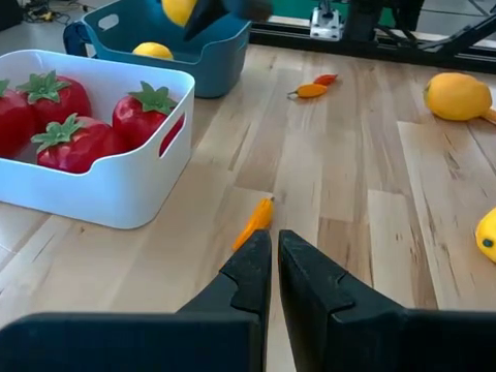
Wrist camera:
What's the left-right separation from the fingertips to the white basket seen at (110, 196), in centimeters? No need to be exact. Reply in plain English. The TCP must translate sideways to align with the white basket seen at (110, 196), by 11 cm to the left.
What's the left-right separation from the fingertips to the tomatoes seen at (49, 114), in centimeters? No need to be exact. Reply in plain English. The TCP must translate sideways to align with the tomatoes seen at (49, 114), by 19 cm to the left.
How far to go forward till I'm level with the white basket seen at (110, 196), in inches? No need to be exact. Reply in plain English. The white basket seen at (110, 196) lies ahead of the gripper tips, along the gripper axis, by 5 in.
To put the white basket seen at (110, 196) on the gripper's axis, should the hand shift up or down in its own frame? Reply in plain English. In gripper coordinates, pointing straight at the white basket seen at (110, 196) requires the gripper to move down.
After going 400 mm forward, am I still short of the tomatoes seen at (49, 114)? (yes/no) no
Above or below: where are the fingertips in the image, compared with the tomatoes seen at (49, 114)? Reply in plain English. In the image, the fingertips are below the tomatoes seen at (49, 114).
